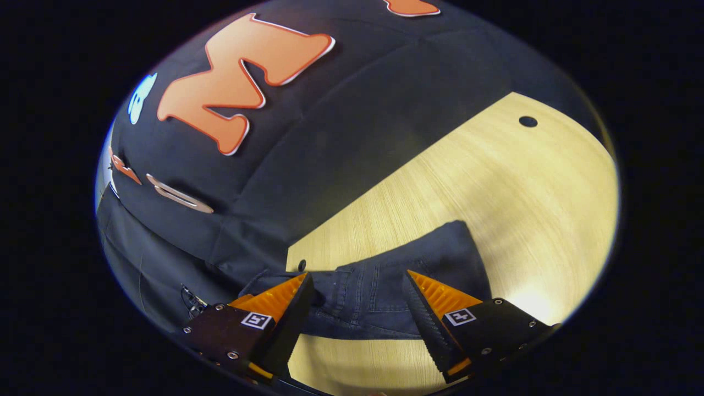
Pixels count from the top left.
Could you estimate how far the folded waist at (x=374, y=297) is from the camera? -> 27.1 centimeters.
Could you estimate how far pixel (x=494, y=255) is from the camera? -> 20.0 centimeters.
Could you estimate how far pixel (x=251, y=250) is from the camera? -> 65.8 centimeters.
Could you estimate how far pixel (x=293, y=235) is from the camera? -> 63.6 centimeters.
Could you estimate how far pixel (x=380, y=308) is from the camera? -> 24.9 centimeters.
